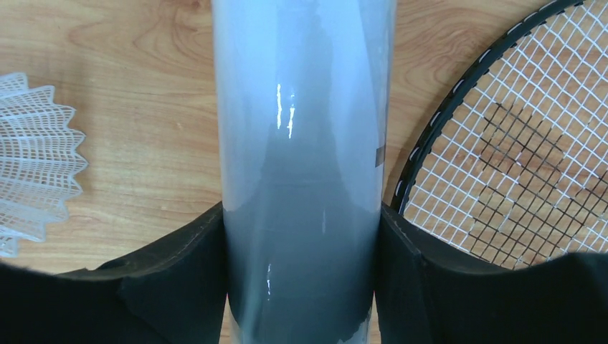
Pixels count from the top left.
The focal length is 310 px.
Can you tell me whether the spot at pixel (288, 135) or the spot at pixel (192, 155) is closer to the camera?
spot at pixel (288, 135)
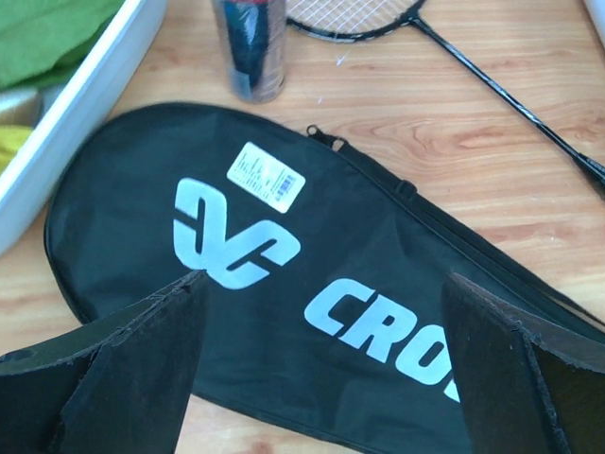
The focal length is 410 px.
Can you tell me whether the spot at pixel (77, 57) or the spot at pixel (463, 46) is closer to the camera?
spot at pixel (77, 57)
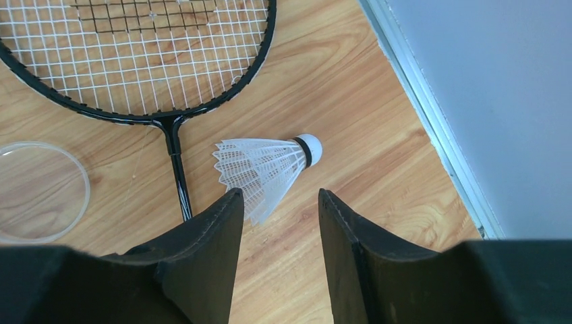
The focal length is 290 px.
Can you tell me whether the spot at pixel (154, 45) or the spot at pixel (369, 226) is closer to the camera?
spot at pixel (369, 226)
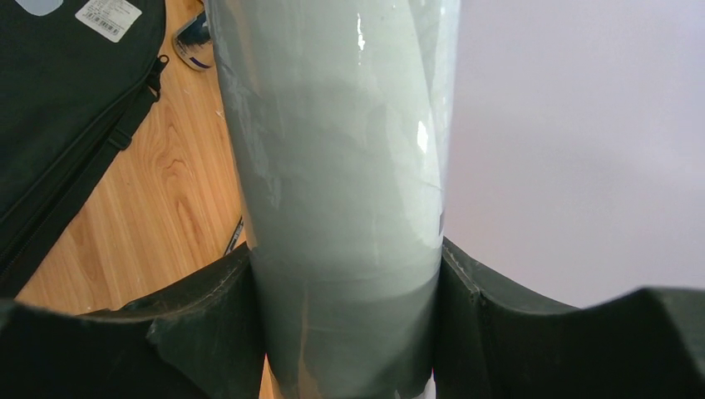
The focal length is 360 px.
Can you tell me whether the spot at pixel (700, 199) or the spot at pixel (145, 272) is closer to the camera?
spot at pixel (145, 272)
